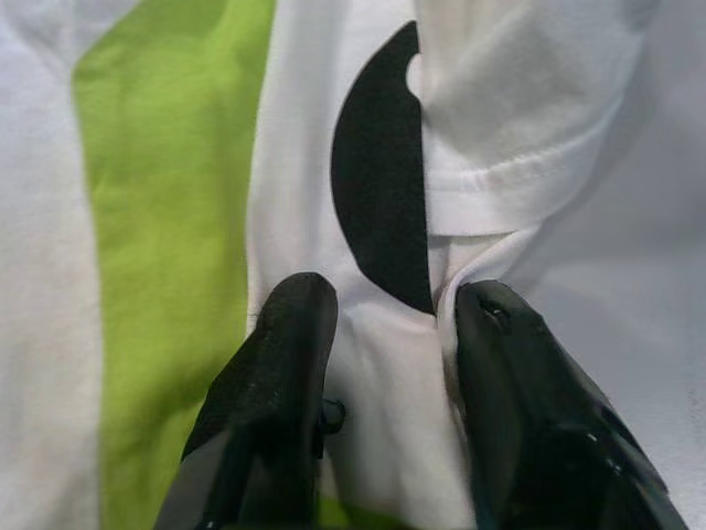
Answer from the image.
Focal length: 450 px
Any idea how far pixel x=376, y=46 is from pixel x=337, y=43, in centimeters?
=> 1.1 centimeters
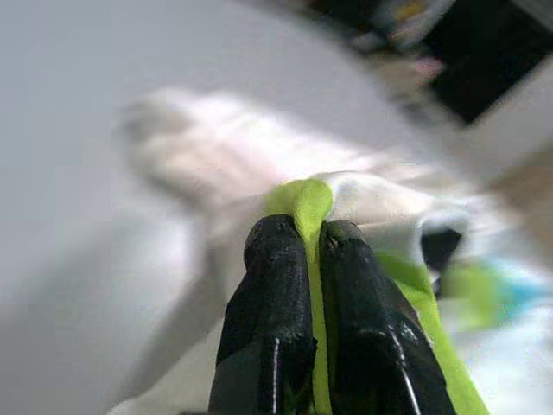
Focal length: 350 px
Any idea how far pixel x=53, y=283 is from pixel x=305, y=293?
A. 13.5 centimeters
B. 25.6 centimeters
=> A. 13.5 centimeters
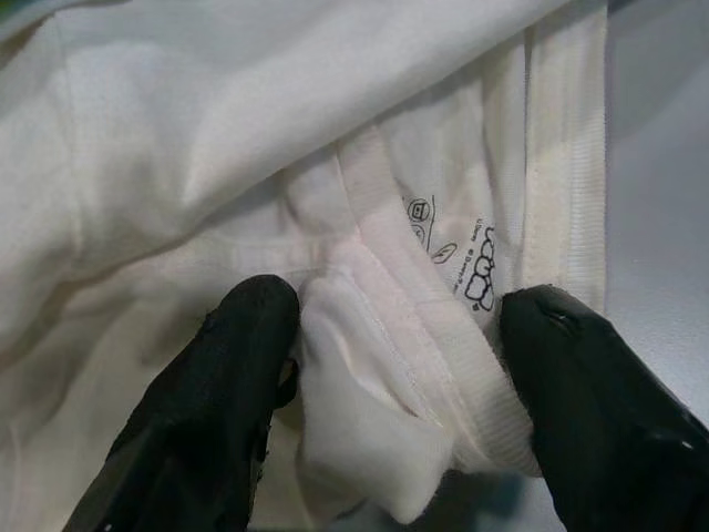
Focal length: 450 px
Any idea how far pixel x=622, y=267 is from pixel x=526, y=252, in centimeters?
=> 2.3 centimeters
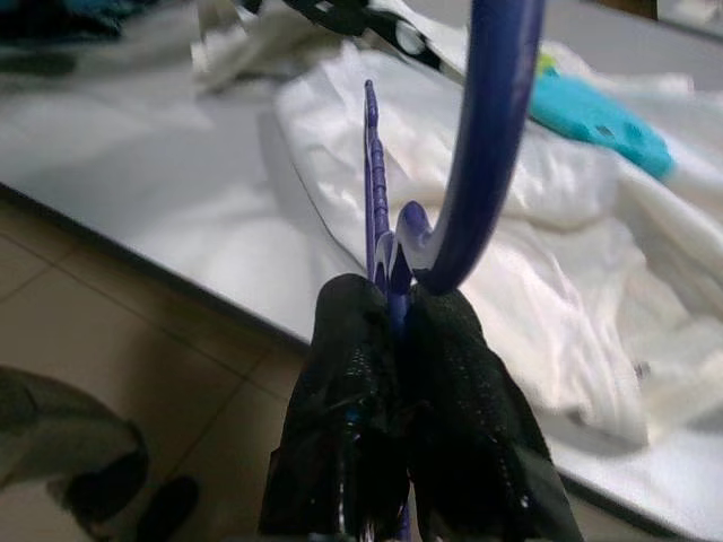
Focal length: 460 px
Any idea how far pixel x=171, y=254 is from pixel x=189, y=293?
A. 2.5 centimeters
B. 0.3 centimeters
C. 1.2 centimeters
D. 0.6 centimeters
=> A. 2.5 centimeters
